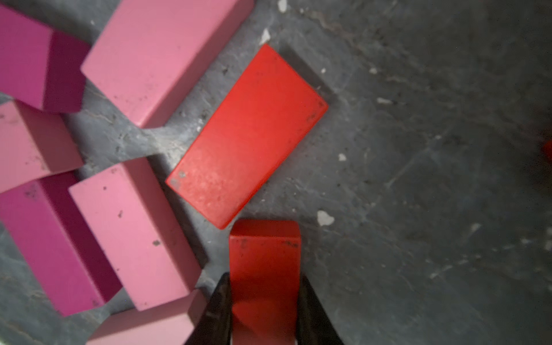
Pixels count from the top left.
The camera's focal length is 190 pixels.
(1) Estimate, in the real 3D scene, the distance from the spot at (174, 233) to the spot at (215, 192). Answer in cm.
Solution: 3.5 centimeters.
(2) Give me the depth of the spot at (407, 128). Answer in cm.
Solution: 8.1 centimeters.
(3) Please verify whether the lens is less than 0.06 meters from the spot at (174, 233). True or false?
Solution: False.
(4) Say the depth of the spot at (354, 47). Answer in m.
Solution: 0.077 meters.
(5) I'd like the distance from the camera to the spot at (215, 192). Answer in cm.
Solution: 7.8 centimeters.
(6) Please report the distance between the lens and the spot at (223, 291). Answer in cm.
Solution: 8.1 centimeters.
